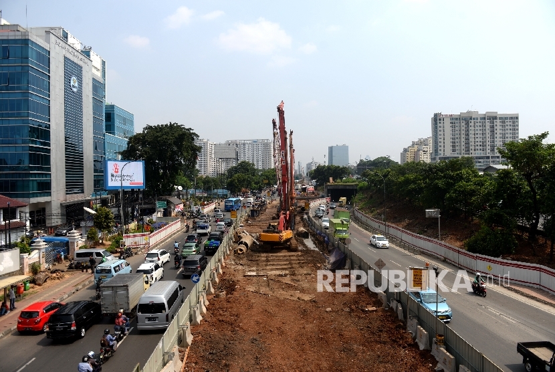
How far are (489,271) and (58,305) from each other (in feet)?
84.6

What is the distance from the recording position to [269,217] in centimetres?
7106

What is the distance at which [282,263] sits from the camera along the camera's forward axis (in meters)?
32.1

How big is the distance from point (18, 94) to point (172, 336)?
45.9 m

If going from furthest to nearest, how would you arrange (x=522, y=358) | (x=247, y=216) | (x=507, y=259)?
(x=247, y=216) > (x=507, y=259) > (x=522, y=358)

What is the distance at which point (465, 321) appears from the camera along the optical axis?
18047 mm

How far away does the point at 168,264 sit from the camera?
31.8 meters

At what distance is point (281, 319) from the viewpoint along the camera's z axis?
61.5 ft

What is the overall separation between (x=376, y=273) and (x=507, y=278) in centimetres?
1006

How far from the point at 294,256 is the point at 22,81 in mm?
38447

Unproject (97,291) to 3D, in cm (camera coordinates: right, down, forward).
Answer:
(-980, 573, 2225)

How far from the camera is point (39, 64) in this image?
4991 cm

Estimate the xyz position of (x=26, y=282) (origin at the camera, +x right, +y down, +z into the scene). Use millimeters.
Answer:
(-15033, 5785, 24484)

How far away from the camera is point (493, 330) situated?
16.9 m

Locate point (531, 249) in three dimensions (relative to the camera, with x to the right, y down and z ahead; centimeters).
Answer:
(2030, 511, 3272)

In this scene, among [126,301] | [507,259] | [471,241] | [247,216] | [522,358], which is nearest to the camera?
[522,358]

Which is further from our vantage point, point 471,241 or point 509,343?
point 471,241

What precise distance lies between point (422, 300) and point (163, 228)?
33805mm

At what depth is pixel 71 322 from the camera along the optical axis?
15867 mm

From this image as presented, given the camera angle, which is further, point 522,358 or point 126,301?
point 126,301

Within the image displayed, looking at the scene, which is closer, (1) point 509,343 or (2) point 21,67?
(1) point 509,343

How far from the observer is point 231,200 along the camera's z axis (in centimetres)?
7938

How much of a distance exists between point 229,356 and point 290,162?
1490 inches
